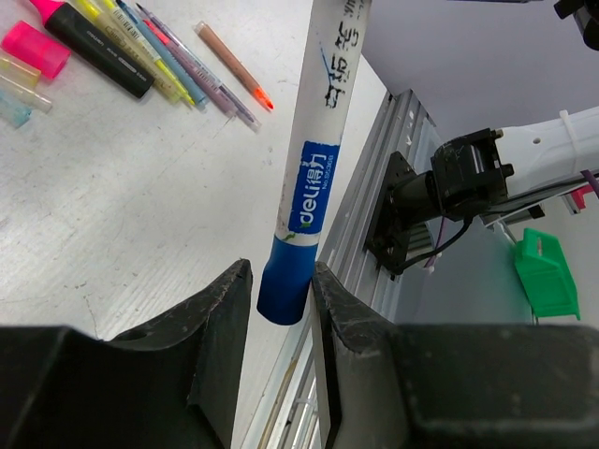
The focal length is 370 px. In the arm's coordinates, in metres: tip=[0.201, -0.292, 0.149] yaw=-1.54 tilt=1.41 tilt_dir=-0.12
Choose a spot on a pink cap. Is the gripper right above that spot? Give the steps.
Pink cap: at (35, 49)
Going straight down, the gripper lands at: (142, 322)
Error right in the picture ≈ -0.107 m
Error up in the picture ≈ 0.154 m
Picture right, in the arm's axes = (cos(yaw), sin(yaw)) = (cos(-1.54), sin(-1.54)) = (0.031, -1.000)
Picture up, in the arm's axes = (-sin(yaw), cos(yaw)) = (1.000, 0.031)
Move = error right · picture right + error up · picture up = -0.107 · (0.031, -1.000) + 0.154 · (1.000, 0.031) = (0.151, 0.112) m
New position = tip + move = (0.201, -0.292) + (0.151, 0.112) = (0.352, -0.180) m
Distance to move = √(0.151² + 0.112²) = 0.188 m
Lined up (within 0.02 m)? 0.188 ≥ 0.02, so no
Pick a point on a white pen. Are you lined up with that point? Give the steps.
White pen: at (322, 121)
Going straight down, the gripper lands at: (142, 322)
Error right in the picture ≈ -0.033 m, after correcting for the viewing angle (in raw pixels, the point is right of the landing spot)
Error up in the picture ≈ 0.018 m
Picture right, in the arm's axes = (cos(yaw), sin(yaw)) = (cos(-1.54), sin(-1.54)) = (0.031, -1.000)
Picture up, in the arm's axes = (-sin(yaw), cos(yaw)) = (1.000, 0.031)
Move = error right · picture right + error up · picture up = -0.033 · (0.031, -1.000) + 0.018 · (1.000, 0.031) = (0.017, 0.034) m
New position = tip + move = (0.201, -0.292) + (0.017, 0.034) = (0.218, -0.258) m
Distance to move = √(0.017² + 0.034²) = 0.038 m
Lined up (within 0.02 m)? 0.038 ≥ 0.02, so no
